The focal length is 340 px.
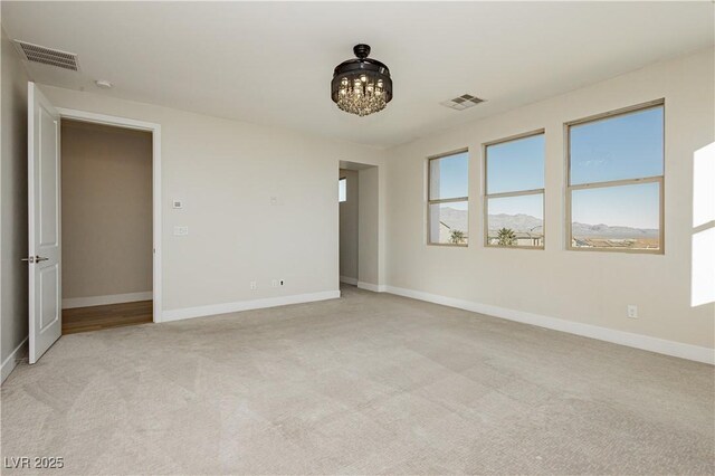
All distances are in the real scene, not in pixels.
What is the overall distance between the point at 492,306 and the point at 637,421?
2.78 meters

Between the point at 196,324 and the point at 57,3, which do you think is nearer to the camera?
the point at 57,3

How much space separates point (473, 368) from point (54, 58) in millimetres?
4834

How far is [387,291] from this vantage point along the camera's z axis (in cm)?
681

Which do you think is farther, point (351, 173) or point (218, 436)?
point (351, 173)

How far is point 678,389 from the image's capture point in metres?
2.53

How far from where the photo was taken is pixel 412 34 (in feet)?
9.35

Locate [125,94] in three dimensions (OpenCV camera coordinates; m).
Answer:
(-2.79, -1.73, 4.08)

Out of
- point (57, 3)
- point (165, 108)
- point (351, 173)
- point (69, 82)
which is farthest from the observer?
point (351, 173)

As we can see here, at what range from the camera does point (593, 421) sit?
82.0 inches

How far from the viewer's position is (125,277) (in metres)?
5.99

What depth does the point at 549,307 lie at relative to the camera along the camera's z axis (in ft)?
13.8

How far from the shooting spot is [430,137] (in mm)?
5848

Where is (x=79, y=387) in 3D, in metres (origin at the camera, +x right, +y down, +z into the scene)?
(-2.09, 1.12, 2.55)

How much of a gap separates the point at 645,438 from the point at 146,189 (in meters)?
7.23

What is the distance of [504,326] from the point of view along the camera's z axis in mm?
4246

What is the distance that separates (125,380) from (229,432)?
1306 mm

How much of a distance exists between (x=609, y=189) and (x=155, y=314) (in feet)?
18.7

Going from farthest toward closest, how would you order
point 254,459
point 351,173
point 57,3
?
point 351,173, point 57,3, point 254,459

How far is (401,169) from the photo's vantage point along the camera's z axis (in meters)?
6.46

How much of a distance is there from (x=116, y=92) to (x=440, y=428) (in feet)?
15.9

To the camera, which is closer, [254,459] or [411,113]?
[254,459]

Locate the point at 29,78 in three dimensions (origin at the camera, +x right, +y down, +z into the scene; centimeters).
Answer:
(-349, -169, 360)
